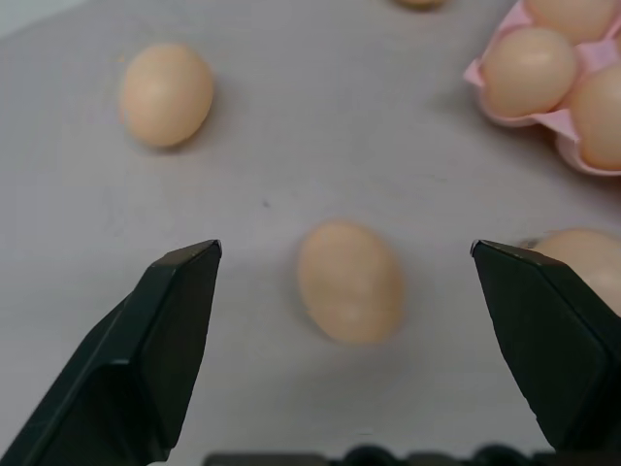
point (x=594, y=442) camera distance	0.062 m.
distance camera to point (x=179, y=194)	0.184 m.
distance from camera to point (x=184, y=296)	0.075 m.
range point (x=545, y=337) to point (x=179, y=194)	0.161 m.
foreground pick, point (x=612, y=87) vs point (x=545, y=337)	Point (x=545, y=337).
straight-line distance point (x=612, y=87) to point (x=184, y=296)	0.192 m.
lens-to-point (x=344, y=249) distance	0.149 m.
